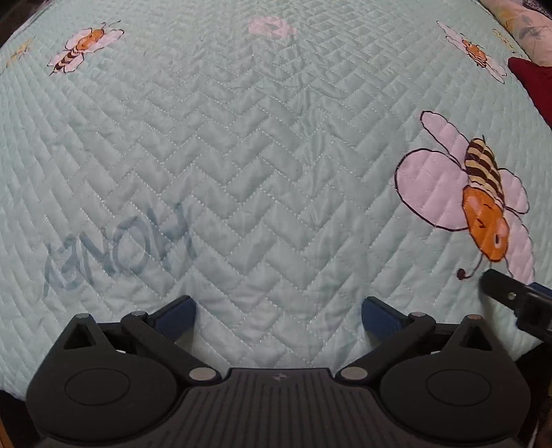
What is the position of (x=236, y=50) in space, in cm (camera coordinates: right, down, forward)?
(-3.8, -16.7, 18.3)

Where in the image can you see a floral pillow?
[528, 24]

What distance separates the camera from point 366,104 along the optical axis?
0.571 ft

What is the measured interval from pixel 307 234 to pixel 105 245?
0.13m

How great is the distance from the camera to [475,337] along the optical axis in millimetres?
70

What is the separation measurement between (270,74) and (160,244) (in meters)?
0.15

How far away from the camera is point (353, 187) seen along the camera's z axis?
0.513 feet

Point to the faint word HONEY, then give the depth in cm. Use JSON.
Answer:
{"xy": [117, 248], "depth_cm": 13.8}

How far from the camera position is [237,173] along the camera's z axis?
0.506 feet

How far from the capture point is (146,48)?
0.18 m

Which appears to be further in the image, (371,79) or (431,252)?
(371,79)

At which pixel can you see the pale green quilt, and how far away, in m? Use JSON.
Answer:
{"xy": [262, 165], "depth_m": 0.156}

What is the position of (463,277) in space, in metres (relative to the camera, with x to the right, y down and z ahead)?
(0.130, 0.028, 0.148)

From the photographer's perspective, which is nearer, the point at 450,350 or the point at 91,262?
the point at 450,350

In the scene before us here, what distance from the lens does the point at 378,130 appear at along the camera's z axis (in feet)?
0.55

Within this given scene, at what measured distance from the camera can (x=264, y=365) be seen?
130 mm

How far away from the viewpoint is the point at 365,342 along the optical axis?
0.14 meters

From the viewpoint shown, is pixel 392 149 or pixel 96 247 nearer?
pixel 96 247

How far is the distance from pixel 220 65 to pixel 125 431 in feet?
0.77

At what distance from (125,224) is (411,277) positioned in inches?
7.22
